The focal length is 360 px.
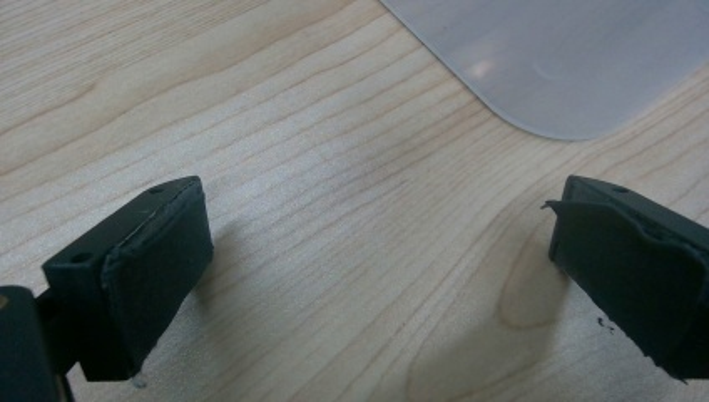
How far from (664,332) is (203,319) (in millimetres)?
96

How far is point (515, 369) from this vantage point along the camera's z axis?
0.285 feet

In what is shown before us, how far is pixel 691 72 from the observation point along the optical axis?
12.2cm

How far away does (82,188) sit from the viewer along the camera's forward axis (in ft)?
0.338

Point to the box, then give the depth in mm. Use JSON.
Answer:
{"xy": [557, 57], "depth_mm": 123}

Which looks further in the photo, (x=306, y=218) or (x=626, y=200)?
(x=306, y=218)

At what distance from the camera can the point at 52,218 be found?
0.327 ft

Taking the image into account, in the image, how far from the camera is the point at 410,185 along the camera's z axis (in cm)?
10.5

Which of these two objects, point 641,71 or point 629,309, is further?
point 641,71

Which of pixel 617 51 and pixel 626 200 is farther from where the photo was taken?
pixel 617 51

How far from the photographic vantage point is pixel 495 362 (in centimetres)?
8.7

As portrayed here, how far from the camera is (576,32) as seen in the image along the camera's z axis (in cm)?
12.7

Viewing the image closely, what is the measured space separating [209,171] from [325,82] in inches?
1.81

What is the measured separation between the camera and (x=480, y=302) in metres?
0.093

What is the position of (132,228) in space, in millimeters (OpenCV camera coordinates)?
(-38, 5, 63)

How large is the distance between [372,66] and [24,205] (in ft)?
0.364

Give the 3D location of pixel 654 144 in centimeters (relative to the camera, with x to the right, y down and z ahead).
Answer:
(9.4, -1.7, 11.1)

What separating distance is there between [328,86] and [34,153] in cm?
9.1
